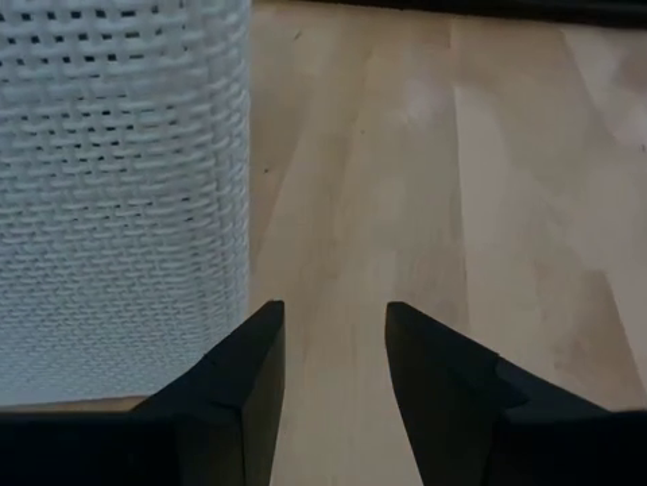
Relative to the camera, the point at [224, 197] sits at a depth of 115 mm.
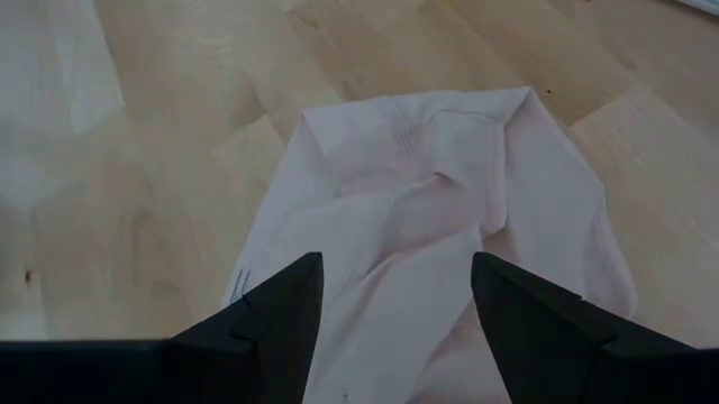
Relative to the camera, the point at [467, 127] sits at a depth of 193 mm.
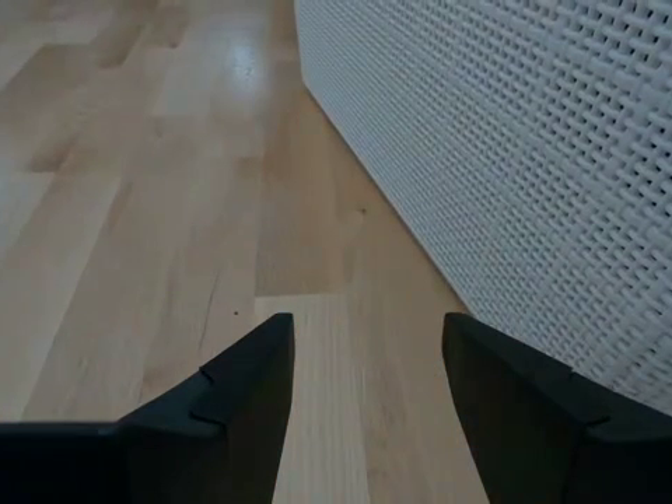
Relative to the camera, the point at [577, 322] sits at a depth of 148 mm.
